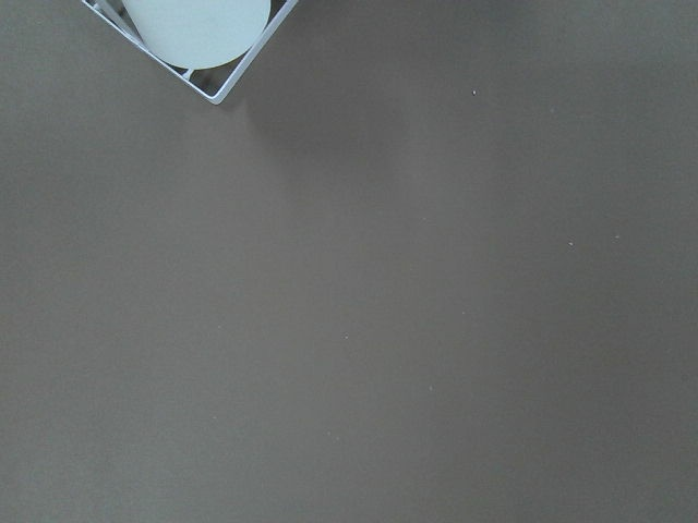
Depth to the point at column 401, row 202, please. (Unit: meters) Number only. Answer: 0.372
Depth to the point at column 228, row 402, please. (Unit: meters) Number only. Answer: 0.372
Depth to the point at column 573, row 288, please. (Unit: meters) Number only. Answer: 0.380
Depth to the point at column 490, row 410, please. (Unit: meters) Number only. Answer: 0.381
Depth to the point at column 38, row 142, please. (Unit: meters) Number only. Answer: 0.359
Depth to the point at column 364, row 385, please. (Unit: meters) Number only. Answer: 0.376
